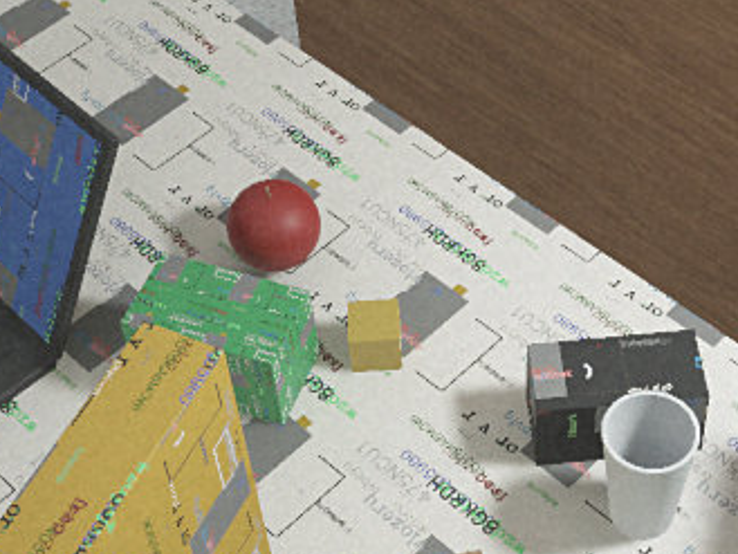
Say whether the spot at pixel (252, 366) is located less than 0.6 metres from the camera that shot this. Format: JSON
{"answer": false}
Say whether the spot at pixel (653, 496) is located less than 0.5 metres from the camera that shot this. Format: JSON
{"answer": false}
Say whether the cup at (647, 442) is located less than 0.5 metres from the camera that shot this. Format: JSON
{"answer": false}
